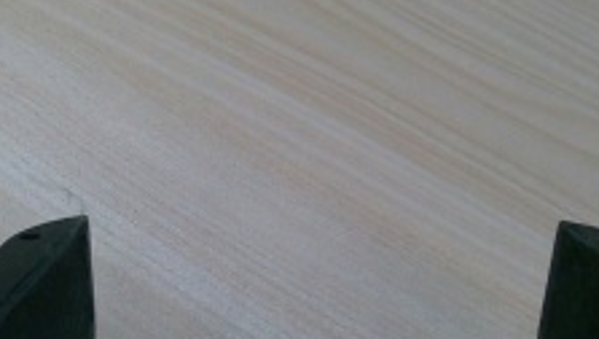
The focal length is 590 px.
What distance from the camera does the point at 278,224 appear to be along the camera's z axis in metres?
0.152

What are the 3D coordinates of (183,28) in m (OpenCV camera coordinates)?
(-0.036, -0.044, 0.182)

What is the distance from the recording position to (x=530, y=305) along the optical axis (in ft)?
0.524

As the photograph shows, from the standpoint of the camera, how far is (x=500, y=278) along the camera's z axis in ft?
0.532

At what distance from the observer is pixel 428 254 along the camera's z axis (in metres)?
0.160

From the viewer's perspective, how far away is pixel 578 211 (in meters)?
0.184

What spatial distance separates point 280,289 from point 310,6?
0.105 meters

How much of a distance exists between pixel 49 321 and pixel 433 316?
103 mm

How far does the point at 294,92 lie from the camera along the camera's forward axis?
0.590ft

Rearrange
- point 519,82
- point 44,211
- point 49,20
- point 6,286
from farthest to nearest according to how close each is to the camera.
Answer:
point 519,82 → point 49,20 → point 44,211 → point 6,286

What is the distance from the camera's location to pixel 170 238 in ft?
0.466

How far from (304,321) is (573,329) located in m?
0.064

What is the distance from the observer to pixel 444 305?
15.3 cm

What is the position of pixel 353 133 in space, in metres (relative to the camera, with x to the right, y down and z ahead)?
(0.016, -0.011, 0.177)

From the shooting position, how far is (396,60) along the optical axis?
20.0cm

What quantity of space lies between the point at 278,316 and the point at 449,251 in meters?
0.054

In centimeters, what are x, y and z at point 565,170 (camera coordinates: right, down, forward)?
(8.5, 0.1, 19.3)

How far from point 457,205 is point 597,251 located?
0.086 m

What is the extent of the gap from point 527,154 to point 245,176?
0.094 meters

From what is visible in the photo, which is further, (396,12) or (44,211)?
(396,12)

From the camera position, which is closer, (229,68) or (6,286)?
(6,286)

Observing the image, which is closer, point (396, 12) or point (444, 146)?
point (444, 146)

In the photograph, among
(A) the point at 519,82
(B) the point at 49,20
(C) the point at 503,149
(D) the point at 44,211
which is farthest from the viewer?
(A) the point at 519,82
